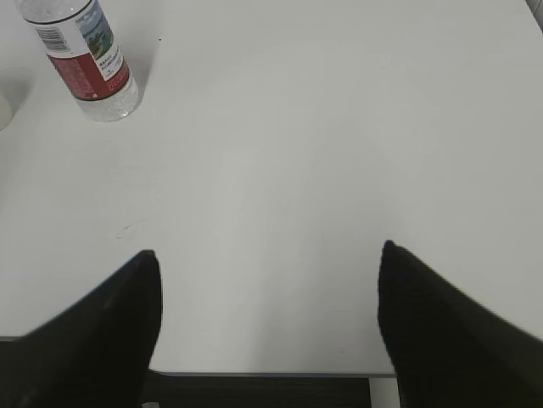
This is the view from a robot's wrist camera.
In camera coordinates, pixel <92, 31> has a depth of 38.6 centimetres.
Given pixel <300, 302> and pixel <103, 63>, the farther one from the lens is pixel <103, 63>.
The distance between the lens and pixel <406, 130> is 42.8 centimetres.
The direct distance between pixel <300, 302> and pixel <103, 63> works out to 29.7 centimetres.
